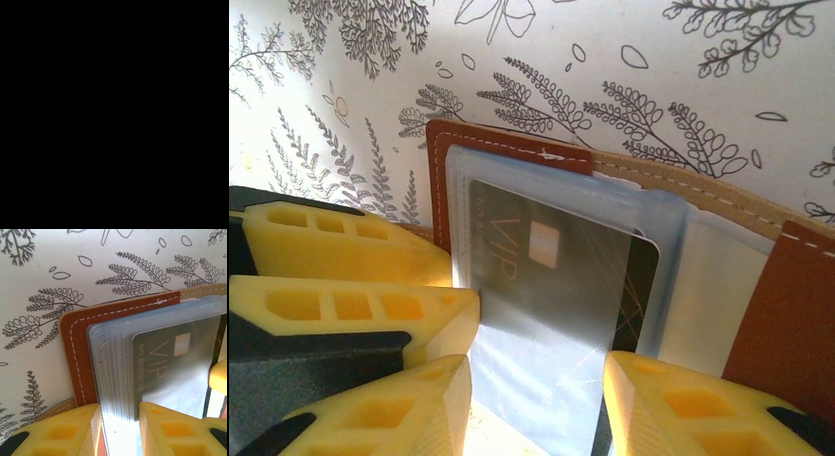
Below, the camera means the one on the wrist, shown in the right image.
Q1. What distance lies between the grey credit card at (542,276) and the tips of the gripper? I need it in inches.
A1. 1

